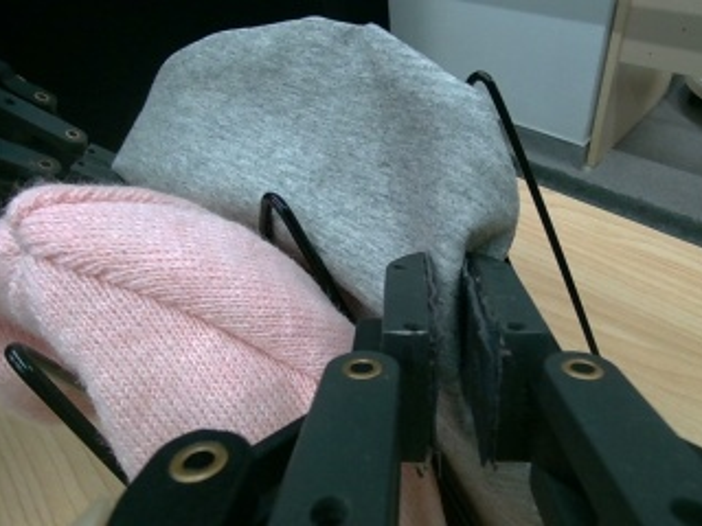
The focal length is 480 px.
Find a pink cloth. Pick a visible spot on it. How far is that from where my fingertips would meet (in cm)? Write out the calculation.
Where the fingertips would meet: at (442, 290), depth ≈ 11.2 cm
Pink cloth: at (112, 279), depth ≈ 9.1 cm
Ahead = object depth − fingertip depth = 9.1 − 11.2 = -2.1 cm
Right of the fingertips ≈ -6.5 cm
Down from the fingertips ≈ -0.3 cm
Straight-line distance = √(ahead² + right² + down²) = √((-2.1)² + (-6.5)² + (-0.3)²) = 6.8 cm
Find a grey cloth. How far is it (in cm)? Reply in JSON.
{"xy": [301, 110], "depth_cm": 15.1}
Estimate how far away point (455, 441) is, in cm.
9.6
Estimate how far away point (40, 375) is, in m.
0.093
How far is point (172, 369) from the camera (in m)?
0.091
